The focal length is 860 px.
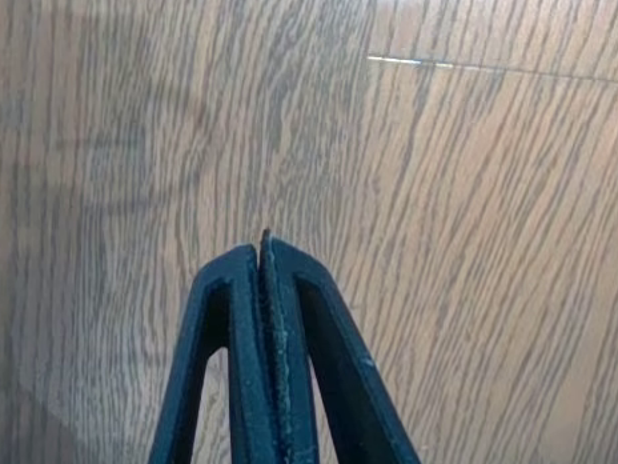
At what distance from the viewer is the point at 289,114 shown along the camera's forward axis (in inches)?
16.59

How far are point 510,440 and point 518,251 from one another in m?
0.118

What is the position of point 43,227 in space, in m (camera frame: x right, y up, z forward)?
(-0.137, 0.003, 0.424)

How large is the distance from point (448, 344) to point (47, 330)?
0.219 metres

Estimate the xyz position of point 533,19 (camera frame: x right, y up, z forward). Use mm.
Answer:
(101, 98, 423)

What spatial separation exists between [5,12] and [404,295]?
0.245 meters

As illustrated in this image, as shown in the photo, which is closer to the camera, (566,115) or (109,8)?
(109,8)

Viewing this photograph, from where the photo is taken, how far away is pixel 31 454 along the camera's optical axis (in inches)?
18.48

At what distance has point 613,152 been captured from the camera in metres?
0.451

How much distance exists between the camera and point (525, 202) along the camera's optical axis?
45.5 cm

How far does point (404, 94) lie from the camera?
1.397 ft

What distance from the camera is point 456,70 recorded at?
0.425 m

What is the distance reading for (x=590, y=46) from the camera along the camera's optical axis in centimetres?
43.0

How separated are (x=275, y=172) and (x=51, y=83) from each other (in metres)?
0.117

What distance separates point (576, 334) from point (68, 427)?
0.942 ft

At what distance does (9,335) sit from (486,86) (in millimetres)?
275

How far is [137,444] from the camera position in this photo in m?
0.477

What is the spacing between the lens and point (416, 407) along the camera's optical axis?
1.607 feet

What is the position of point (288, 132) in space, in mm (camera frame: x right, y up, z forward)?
(-13, 48, 424)
